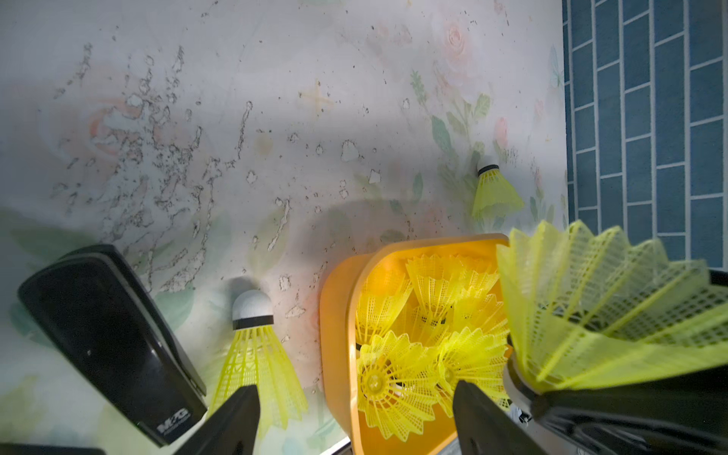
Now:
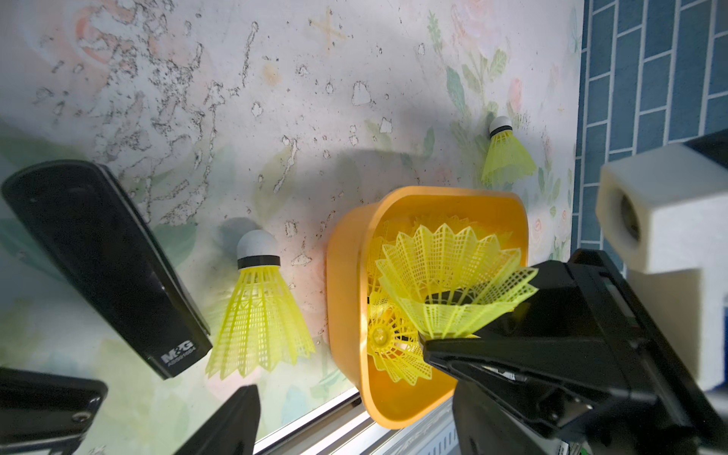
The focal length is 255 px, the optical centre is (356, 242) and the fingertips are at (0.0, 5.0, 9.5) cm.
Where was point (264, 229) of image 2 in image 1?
[258, 288]
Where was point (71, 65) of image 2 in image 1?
[84, 160]
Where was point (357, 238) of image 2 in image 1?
[346, 294]
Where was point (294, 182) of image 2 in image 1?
[287, 239]
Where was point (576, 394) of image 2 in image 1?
out of view
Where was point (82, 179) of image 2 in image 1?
[89, 270]
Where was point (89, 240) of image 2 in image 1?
[92, 325]
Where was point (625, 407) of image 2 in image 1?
out of view
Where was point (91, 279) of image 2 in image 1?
[91, 361]
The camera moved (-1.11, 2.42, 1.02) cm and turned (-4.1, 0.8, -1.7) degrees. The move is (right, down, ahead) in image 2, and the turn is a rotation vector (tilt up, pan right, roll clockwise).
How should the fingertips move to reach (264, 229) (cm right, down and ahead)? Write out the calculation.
Same point in image 1: (258, 288)
Lens distortion: small, but non-square pixels can throw off triangulation
Depth by eye ≈ 18.3 cm
Right of the camera = (x - centre x) · depth / focal length = (264 - 356) · 18.3 / 255 = -6.6 cm
Down from the camera = (y - centre y) · depth / focal length = (229 - 242) · 18.3 / 255 = -0.9 cm
Offset = (right, down, depth) - fingertips = (-6.6, -0.9, 18.3) - (0.0, 5.0, 9.5) = (-6.6, -5.9, 8.8) cm
Between the fingers? no
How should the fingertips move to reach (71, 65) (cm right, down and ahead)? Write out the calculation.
Same point in image 1: (84, 160)
Lens distortion: small
Corrected for the turn = (84, 160) rotated by (4.1, -0.8, 1.7) degrees = (71, 129)
Shift in y = 129 - 65 = 64 px
Pixels from centre = 129 - 242 = -113 px
Depth = (focal length · move down - pixels from centre · move ahead) / shift = (255 · 2.42 - (-113) · 1.02) / 64 = (617.1 - (-115.26)) / 64 = 732.36 / 64 = 11.4 cm
Right of the camera ≈ -12.7 cm
Down from the camera ≈ -7.5 cm
Offset = (right, down, depth) - fingertips = (-12.7, -7.5, 11.4) - (0.0, 5.0, 9.5) = (-12.7, -12.5, 1.9) cm
Between the fingers? no
